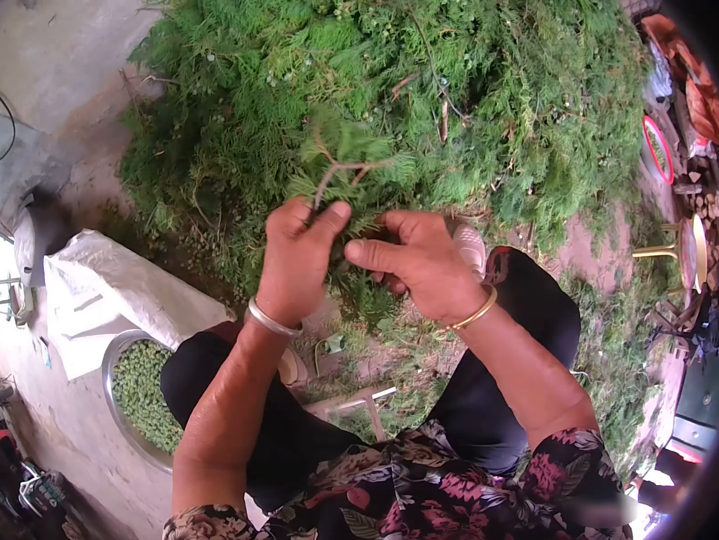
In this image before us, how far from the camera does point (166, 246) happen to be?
67.9 cm

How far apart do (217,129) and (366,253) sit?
0.52 meters

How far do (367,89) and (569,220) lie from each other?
0.73 m

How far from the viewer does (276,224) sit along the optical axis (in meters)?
0.22

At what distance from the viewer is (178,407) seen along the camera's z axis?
0.878ft

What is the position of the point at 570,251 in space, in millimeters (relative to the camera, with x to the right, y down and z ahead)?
(687, -49, 700)

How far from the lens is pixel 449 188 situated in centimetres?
66.5

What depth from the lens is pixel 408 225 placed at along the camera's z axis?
24.0 centimetres

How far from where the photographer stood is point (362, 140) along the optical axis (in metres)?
0.24

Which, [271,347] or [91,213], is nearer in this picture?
[271,347]

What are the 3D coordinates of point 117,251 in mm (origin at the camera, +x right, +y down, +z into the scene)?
(-662, -45, 545)

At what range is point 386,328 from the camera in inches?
26.83

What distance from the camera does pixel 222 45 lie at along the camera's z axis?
395 millimetres

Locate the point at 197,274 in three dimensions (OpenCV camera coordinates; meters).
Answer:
(-0.463, 0.016, 0.696)

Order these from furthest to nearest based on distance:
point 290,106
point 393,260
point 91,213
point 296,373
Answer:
point 91,213 > point 296,373 > point 290,106 > point 393,260

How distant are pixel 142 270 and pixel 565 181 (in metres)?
1.12

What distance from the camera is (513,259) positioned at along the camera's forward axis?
427 millimetres

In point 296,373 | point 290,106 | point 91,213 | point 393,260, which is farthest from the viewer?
point 91,213

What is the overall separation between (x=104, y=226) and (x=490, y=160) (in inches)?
49.47

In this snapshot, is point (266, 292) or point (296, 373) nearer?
point (266, 292)

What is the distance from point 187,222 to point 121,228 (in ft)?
1.02

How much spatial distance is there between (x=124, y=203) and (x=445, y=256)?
101.4 centimetres
